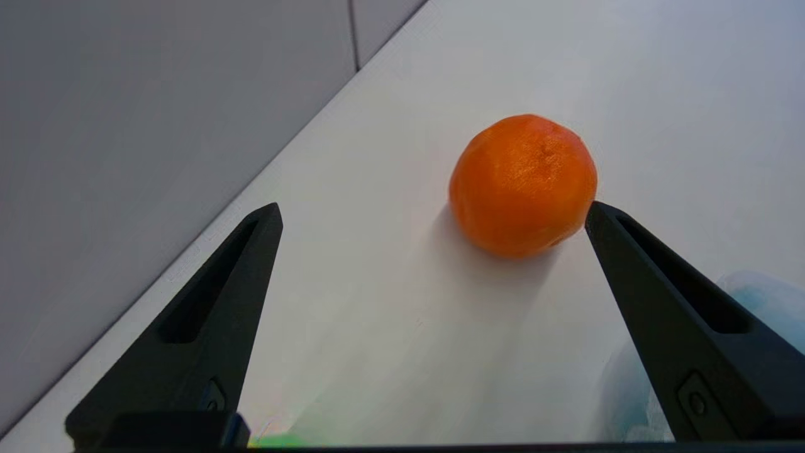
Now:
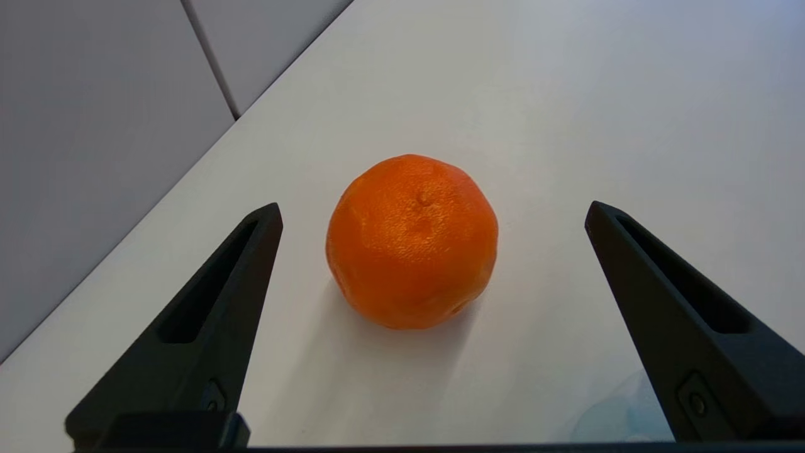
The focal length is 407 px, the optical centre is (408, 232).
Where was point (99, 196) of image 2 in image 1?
[264, 126]
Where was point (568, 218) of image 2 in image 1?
[645, 184]
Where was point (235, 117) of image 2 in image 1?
[356, 67]
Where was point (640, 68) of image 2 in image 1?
[732, 52]
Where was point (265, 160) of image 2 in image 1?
[384, 109]
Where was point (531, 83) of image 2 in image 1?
[623, 60]
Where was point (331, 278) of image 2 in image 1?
[440, 212]
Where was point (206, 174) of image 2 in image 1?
[335, 116]
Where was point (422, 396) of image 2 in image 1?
[512, 311]
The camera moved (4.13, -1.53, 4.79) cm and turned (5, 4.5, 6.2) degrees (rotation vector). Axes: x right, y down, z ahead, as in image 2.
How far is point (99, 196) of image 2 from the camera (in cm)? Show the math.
Match in image 1: (264, 126)
Lens distortion: small
Corrected for the turn = (264, 126) rotated by (-5, -4.5, -6.2) degrees = (221, 178)
Shift in x = 221 − 99 = 122 px
Pixels from centre = 221 − 408 = -187 px
Depth = (focal length × move right − pixels from centre × move ahead) ÷ shift = (407 × 4.13 − (-187) × 4.79) ÷ 122 = (1680.91 − (-895.73)) ÷ 122 = 2576.64 ÷ 122 = 21.1 cm
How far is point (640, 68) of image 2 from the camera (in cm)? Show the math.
Match in image 1: (732, 52)
Lens distortion: small
Corrected for the turn = (732, 52) rotated by (-5, -4.5, -6.2) degrees = (656, 72)
Shift in x = 656 − 640 = 16 px
Pixels from centre = 656 − 408 = 248 px
Depth = (focal length × move right − pixels from centre × move ahead) ÷ shift = (407 × 4.13 − 248 × 4.79) ÷ 16 = (1680.91 − 1187.92) ÷ 16 = 492.99 ÷ 16 = 30.8 cm
